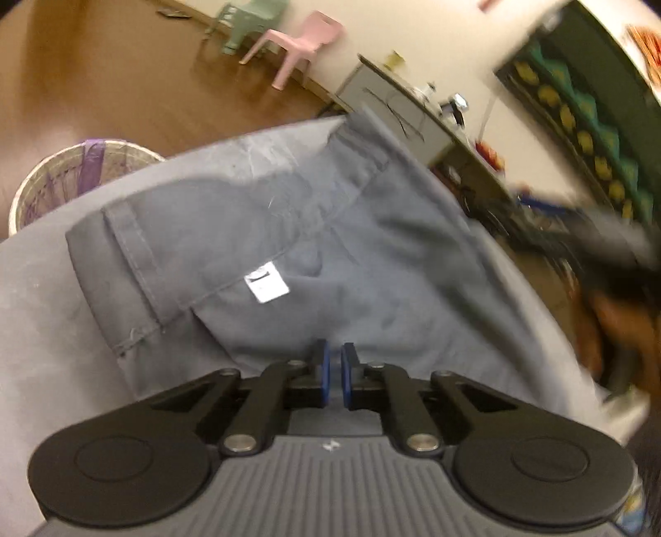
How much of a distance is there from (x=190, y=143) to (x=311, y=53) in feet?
3.838

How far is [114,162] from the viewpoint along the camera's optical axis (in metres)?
0.384

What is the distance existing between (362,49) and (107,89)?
5.021 ft

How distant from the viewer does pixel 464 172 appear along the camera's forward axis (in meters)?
1.613

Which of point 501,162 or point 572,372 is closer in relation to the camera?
point 572,372

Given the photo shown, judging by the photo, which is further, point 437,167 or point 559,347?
point 437,167

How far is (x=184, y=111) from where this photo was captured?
3.615ft

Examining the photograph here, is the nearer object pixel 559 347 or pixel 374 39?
pixel 559 347

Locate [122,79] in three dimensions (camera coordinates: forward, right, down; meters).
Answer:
(0.988, -1.038, -0.977)

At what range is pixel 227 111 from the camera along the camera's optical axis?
1261 mm

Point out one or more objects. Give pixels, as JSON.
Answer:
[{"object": "grey garment", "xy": [289, 231]}]

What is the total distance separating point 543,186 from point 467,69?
83.5 centimetres

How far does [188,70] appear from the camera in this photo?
1296 mm

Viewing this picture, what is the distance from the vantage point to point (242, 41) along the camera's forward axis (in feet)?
5.493

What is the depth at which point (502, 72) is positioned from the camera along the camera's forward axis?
119.7 centimetres

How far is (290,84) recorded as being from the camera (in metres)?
1.803

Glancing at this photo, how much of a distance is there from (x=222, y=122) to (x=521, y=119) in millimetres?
1616

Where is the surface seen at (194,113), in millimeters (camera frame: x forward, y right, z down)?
(1133, -631, -743)
